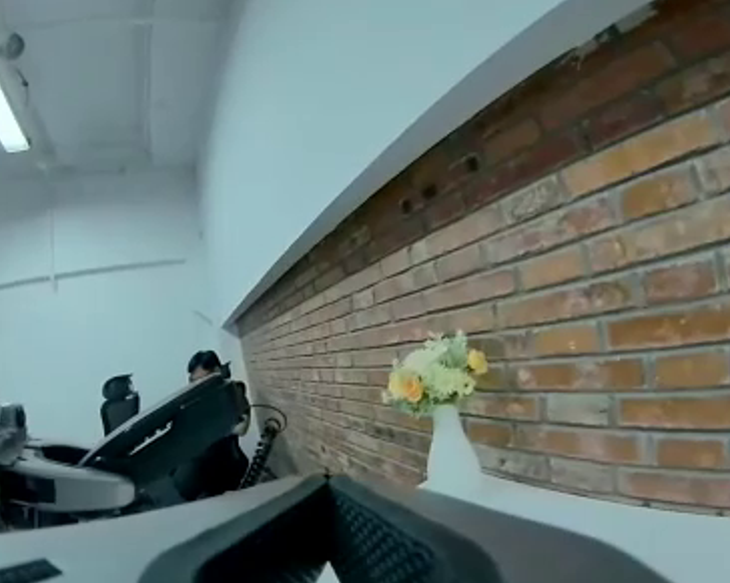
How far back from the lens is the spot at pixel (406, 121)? It's 48.5 cm away.
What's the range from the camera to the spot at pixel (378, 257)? Close to 81.1 cm.
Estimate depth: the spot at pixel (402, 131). Roughly 49.8 cm from the viewpoint.
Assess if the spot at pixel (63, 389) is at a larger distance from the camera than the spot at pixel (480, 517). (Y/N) Y
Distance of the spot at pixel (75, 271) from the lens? Looks like 192.2 cm.
